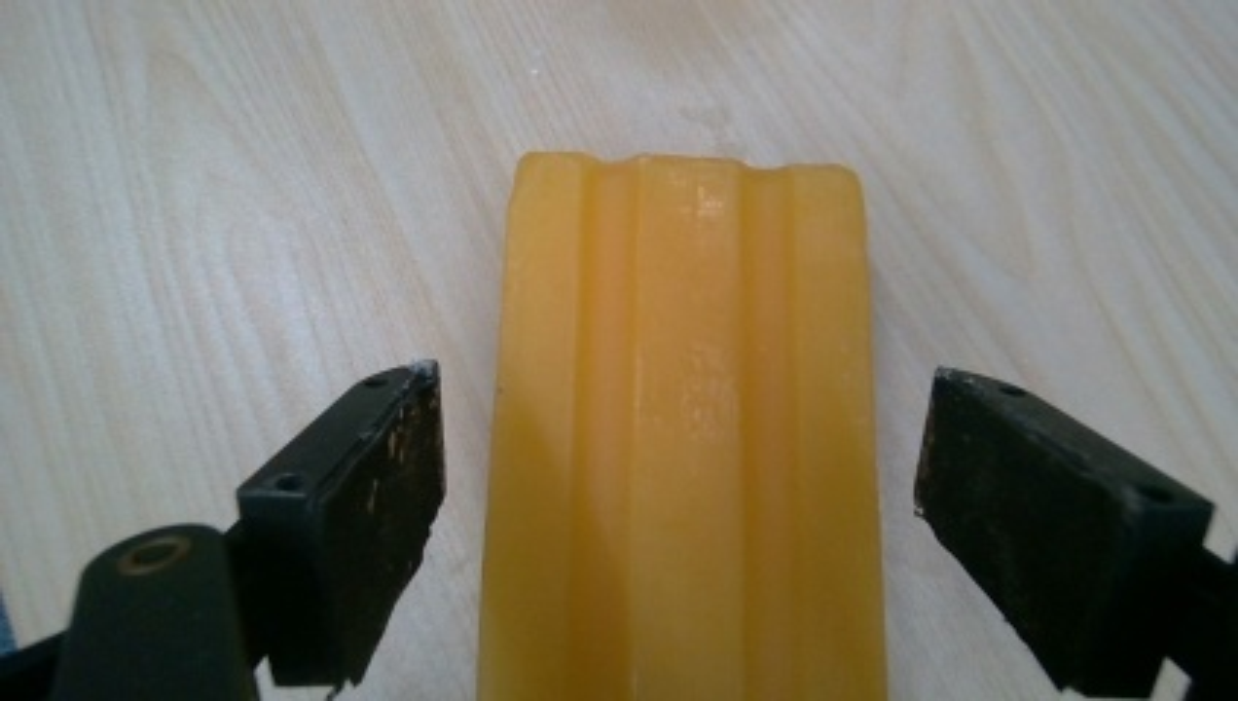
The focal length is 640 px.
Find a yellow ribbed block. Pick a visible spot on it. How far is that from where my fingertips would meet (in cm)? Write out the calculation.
Where the fingertips would meet: pixel (668, 387), depth ~ 11.2 cm
Yellow ribbed block: pixel (681, 576), depth ~ 11.3 cm
Forward = object depth - fingertip depth = 11.3 - 11.2 = 0.1 cm
Right of the fingertips ~ 0.3 cm
Down from the fingertips ~ 3.4 cm
Distance = sqrt(forward**2 + right**2 + down**2) = sqrt(0.1**2 + 0.3**2 + 3.4**2) = 3.4 cm
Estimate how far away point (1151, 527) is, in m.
0.061
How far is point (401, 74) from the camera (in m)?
0.159
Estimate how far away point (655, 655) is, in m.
0.110
